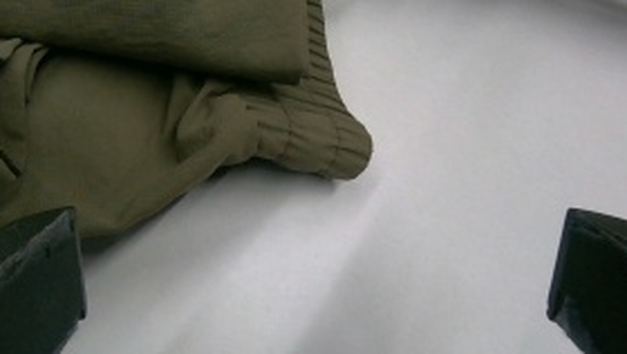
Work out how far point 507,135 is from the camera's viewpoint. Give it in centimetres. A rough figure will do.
22 centimetres
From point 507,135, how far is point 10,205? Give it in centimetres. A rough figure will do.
19 centimetres
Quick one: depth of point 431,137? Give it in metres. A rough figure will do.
0.21 metres
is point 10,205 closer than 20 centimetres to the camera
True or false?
true
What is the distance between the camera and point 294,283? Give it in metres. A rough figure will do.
0.15 metres
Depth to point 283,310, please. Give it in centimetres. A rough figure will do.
14 centimetres
